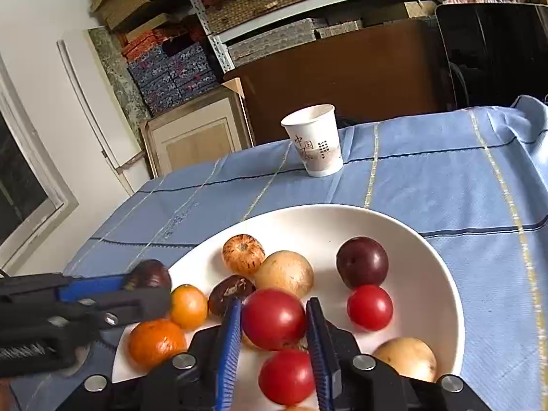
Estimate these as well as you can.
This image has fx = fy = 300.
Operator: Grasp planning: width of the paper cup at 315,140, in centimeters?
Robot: 6.0 cm.
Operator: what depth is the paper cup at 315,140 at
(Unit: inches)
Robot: 14.1 in.
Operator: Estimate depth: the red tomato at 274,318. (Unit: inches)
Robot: 4.5 in.
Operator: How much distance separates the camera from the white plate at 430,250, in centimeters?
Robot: 18.0 cm.
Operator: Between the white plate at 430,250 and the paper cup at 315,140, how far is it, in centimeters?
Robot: 22.5 cm.
